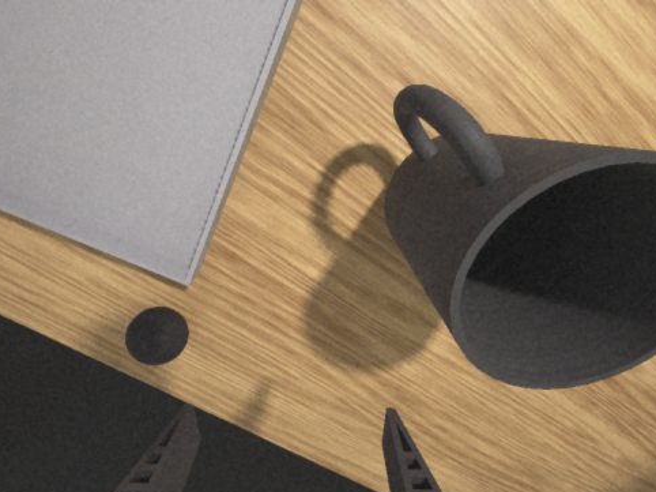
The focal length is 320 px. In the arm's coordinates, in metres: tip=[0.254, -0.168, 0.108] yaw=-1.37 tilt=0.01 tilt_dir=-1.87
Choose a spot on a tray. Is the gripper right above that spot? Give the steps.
Tray: pixel (119, 116)
Spot straight below the gripper: (303, 268)
Error right in the picture ≈ -0.102 m
Error up in the picture ≈ 0.096 m
Picture right, in the arm's axes = (cos(yaw), sin(yaw)) = (cos(-1.37), sin(-1.37)) = (0.199, -0.980)
Picture up, in the arm's axes = (-sin(yaw), cos(yaw)) = (0.980, 0.199)
Move = error right × picture right + error up × picture up = -0.102 × (0.199, -0.980) + 0.096 × (0.980, 0.199) = (0.074, 0.119) m
Goal = tip + move = (0.254, -0.168) + (0.074, 0.119) = (0.328, -0.049) m
Length of the move = √(0.074² + 0.119²) = 0.140 m
Lined up (within 0.02 m)? 0.140 ≥ 0.02, so no
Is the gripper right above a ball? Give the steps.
Ball: pixel (157, 335)
Spot straight below the gripper: (303, 268)
Error right in the picture ≈ -0.093 m
Error up in the picture ≈ -0.031 m
Picture right, in the arm's axes = (cos(yaw), sin(yaw)) = (cos(-1.37), sin(-1.37)) = (0.199, -0.980)
Picture up, in the arm's axes = (-sin(yaw), cos(yaw)) = (0.980, 0.199)
Move = error right × picture right + error up × picture up = -0.093 × (0.199, -0.980) + (-0.031) × (0.980, 0.199) = (-0.049, 0.085) m
Goal = tip + move = (0.254, -0.168) + (-0.049, 0.085) = (0.205, -0.083) m
Length of the move = √((-0.049)² + 0.085²) = 0.098 m
Lined up (within 0.02 m)? 0.098 ≥ 0.02, so no
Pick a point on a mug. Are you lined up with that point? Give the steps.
Mug: pixel (546, 260)
Spot straight below the gripper: (303, 268)
Error right in the picture ≈ 0.128 m
Error up in the picture ≈ 0.028 m
Picture right, in the arm's axes = (cos(yaw), sin(yaw)) = (cos(-1.37), sin(-1.37)) = (0.199, -0.980)
Picture up, in the arm's axes = (-sin(yaw), cos(yaw)) = (0.980, 0.199)
Move = error right × picture right + error up × picture up = 0.128 × (0.199, -0.980) + 0.028 × (0.980, 0.199) = (0.053, -0.120) m
Goal = tip + move = (0.254, -0.168) + (0.053, -0.120) = (0.307, -0.288) m
Length of the move = √(0.053² + (-0.120)²) = 0.131 m
Lined up (within 0.02 m)? 0.131 ≥ 0.02, so no
